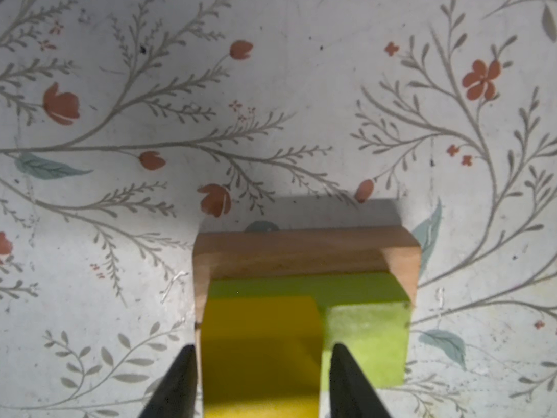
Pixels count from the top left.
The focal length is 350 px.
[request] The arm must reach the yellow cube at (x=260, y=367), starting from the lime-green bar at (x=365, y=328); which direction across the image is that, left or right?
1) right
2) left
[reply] 2)
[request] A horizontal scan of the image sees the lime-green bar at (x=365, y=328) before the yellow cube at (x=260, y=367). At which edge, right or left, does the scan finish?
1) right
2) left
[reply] 2)
